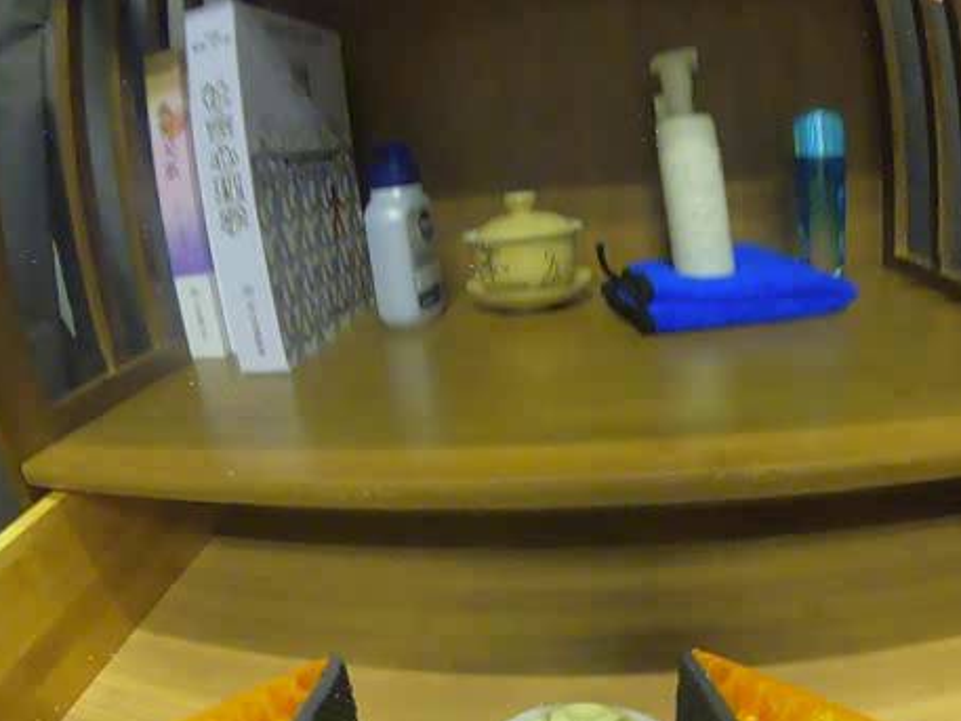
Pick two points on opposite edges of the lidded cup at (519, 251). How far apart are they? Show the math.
Real size: about 7.7 cm
Endpoints: (464, 254), (579, 249)
Size in the image = sqrt((579 - 464)^2 + (254 - 249)^2) = 115 px
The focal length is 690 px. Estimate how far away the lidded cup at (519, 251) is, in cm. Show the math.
Depth = focal length * real size / size in the image = 690 * 7.7 / 115 = 46.2 cm
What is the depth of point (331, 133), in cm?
45.6
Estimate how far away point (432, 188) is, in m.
0.55
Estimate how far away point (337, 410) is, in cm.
32.7
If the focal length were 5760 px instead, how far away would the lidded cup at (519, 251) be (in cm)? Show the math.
Depth = focal length * real size / size in the image = 5760 * 7.7 / 115 = 385.7 cm
